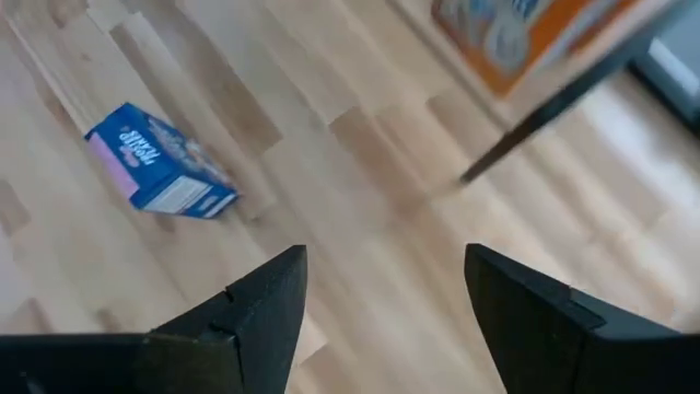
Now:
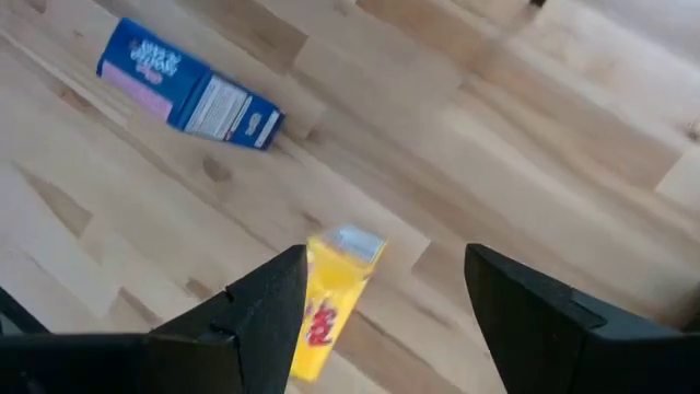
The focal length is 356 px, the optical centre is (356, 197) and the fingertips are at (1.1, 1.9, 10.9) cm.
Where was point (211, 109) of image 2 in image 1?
[172, 195]
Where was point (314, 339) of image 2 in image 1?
out of view
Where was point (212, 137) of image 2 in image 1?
[166, 212]
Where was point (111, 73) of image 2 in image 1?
[97, 143]
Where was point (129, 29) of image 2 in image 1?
[127, 114]
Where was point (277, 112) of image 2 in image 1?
[233, 194]
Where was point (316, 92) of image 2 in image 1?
[273, 186]
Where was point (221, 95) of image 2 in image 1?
[184, 186]
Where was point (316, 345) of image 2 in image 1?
out of view
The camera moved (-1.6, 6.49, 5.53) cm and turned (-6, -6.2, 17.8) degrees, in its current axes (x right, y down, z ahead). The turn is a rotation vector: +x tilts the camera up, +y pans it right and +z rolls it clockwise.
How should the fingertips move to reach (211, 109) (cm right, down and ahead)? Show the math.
Same point in image 1: (172, 195)
Lens distortion: small
Corrected for the turn = (172, 195) rotated by (6, 6.2, -17.8) degrees = (220, 207)
Disparity in y = 207 - 109 = 98 px
Pixels from centre = 207 - 197 = 10 px
Depth = (focal length · move down - pixels from centre · move ahead) / disparity = (356 · 6.49 - 10 · 5.53) / 98 = (2310.44 - 55.3) / 98 = 2255.14 / 98 = 23.0 cm
Right of the camera = (x - centre x) · depth / focal length = (211 - 356) · 23.0 / 356 = -9.4 cm
Down from the camera = (y - centre y) · depth / focal length = (109 - 197) · 23.0 / 356 = -5.7 cm
From the fingertips = (right, down, depth) - fingertips = (-9.4, -5.7, 23.0) - (1.1, 1.9, 10.9) = (-10.5, -7.6, 12.1) cm
Between the fingers? no
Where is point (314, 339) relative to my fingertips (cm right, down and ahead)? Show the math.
Same point in image 1: out of view, so can't triangulate
Depth ≈ 19.1 cm
Right of the camera = (x - centre x) · depth / focal length = (314 - 356) · 19.1 / 356 = -2.3 cm
Down from the camera = (y - centre y) · depth / focal length = (339 - 197) · 19.1 / 356 = 7.6 cm
From the fingertips = (right, down, depth) - fingertips = (-2.3, 7.6, 19.1) - (1.1, 1.9, 10.9) = (-3.4, 5.7, 8.2) cm
Between the fingers? no
